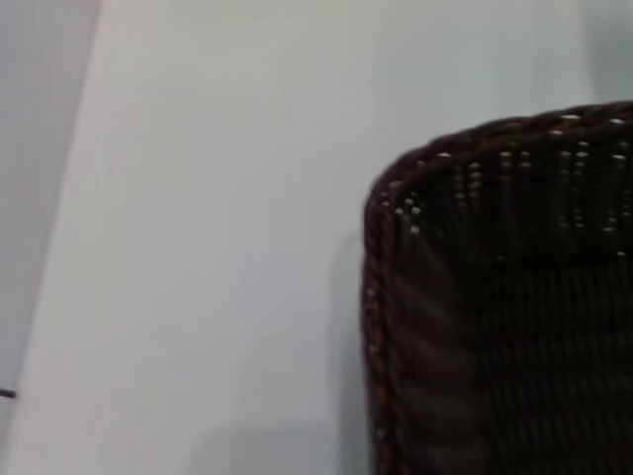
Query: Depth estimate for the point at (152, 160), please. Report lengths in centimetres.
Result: 42.3 centimetres
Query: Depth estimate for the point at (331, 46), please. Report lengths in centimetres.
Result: 41.9 centimetres
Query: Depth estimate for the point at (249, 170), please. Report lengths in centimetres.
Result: 40.0 centimetres
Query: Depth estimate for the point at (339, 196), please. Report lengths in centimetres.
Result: 37.8 centimetres
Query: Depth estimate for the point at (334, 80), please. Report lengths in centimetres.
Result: 41.0 centimetres
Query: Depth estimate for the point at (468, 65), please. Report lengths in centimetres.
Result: 39.6 centimetres
